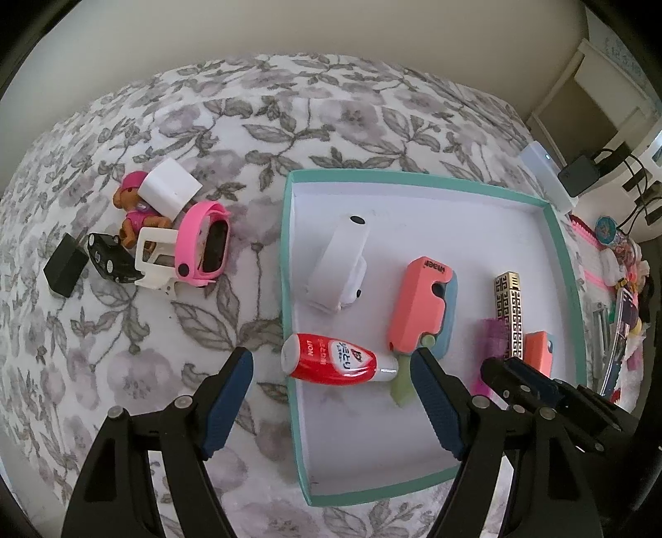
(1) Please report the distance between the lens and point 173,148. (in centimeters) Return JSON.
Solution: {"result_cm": 20.9}
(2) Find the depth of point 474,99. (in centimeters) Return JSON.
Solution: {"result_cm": 29.6}
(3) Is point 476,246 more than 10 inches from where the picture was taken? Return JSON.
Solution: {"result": false}
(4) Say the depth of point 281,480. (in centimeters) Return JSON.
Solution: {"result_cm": 13.9}
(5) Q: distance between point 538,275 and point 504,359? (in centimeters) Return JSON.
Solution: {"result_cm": 11.6}
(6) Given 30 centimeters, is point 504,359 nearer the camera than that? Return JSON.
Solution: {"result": true}
